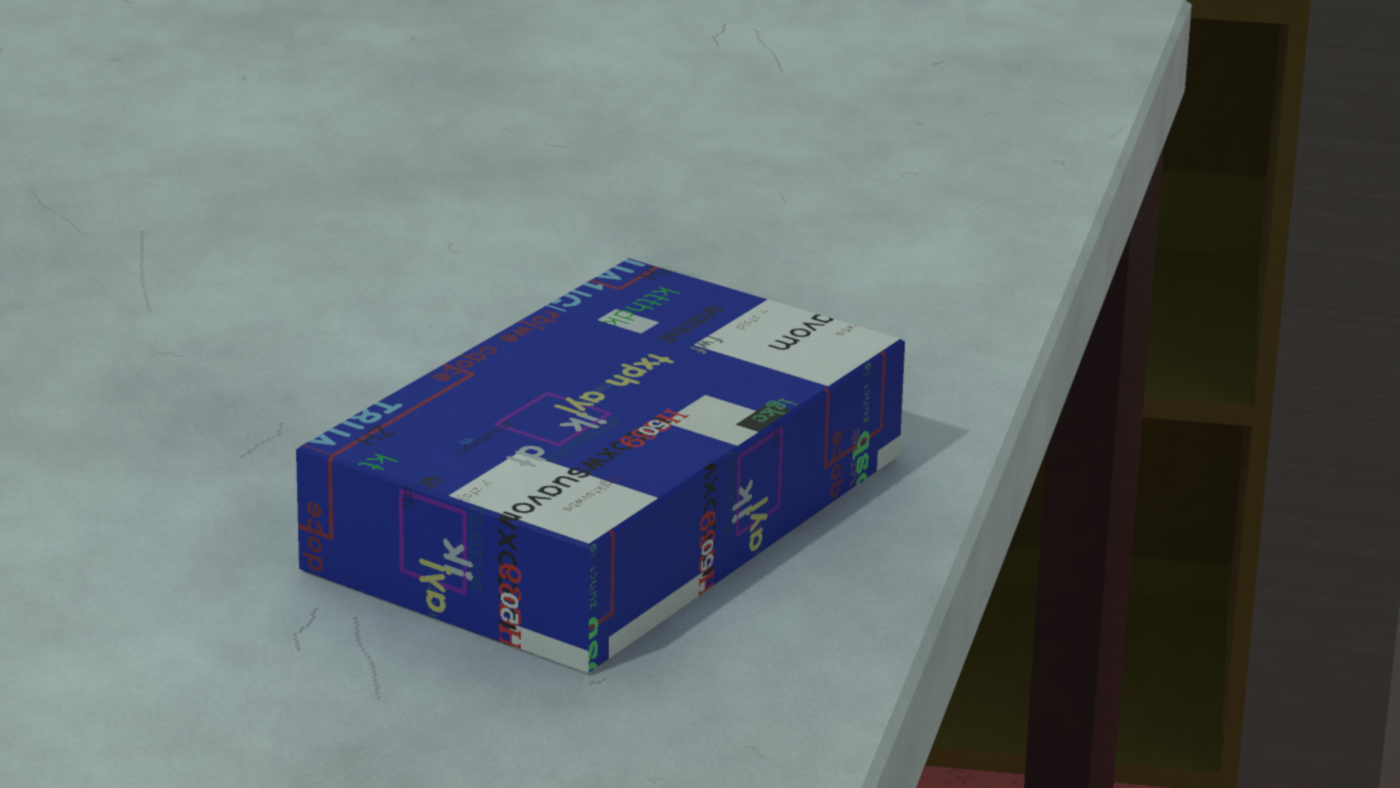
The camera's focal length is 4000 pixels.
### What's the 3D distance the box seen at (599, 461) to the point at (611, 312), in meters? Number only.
0.070

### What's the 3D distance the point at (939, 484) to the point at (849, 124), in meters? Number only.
0.202

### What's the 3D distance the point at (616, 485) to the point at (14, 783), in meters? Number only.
0.131

